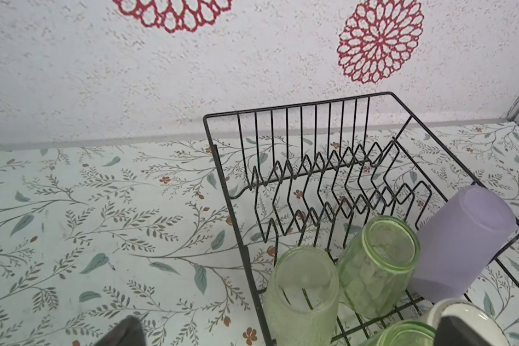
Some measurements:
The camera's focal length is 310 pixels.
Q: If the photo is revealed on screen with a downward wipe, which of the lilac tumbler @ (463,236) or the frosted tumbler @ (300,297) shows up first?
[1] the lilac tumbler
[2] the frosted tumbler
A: [1] the lilac tumbler
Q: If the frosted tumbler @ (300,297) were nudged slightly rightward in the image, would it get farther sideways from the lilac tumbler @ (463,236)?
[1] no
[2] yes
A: [1] no
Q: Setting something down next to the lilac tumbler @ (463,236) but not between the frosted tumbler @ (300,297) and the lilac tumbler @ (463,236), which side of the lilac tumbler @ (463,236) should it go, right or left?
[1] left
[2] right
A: [2] right
